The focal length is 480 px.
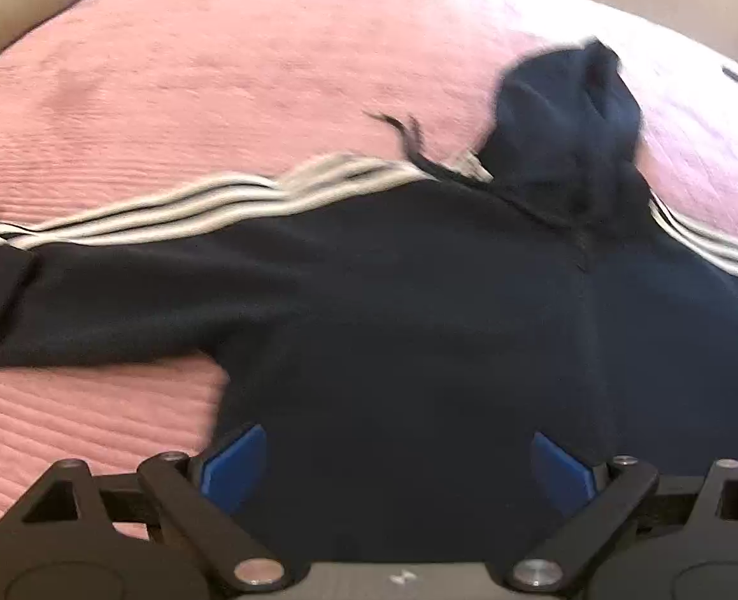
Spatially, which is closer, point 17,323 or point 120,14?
point 17,323

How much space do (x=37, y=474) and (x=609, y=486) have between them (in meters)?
0.314

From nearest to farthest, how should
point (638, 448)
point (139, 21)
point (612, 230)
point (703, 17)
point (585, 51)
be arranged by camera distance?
point (638, 448), point (612, 230), point (585, 51), point (139, 21), point (703, 17)

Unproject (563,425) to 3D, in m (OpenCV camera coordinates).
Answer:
(0.123, 0.080, 0.276)

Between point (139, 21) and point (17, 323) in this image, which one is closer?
point (17, 323)

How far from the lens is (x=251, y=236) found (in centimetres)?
34.8

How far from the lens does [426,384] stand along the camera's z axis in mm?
287

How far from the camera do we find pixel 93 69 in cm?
55.6

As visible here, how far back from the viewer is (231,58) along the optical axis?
1.838ft

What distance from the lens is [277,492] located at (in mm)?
238

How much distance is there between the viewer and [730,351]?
0.315 m

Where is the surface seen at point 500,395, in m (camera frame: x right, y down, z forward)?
(0.082, 0.061, 0.286)

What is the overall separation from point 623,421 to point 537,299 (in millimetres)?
111

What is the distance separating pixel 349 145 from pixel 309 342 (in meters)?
0.231

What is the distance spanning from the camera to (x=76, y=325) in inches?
11.39

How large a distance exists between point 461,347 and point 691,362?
193 mm

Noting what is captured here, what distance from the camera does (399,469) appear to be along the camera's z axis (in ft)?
0.827

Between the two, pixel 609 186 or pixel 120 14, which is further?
pixel 120 14

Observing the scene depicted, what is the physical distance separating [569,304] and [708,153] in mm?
452

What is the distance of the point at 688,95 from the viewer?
2.190ft

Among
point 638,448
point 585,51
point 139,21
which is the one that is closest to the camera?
point 638,448

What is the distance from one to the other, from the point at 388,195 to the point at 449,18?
1.740 ft

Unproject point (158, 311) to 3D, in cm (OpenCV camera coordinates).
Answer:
(-14.4, 0.7, 30.0)
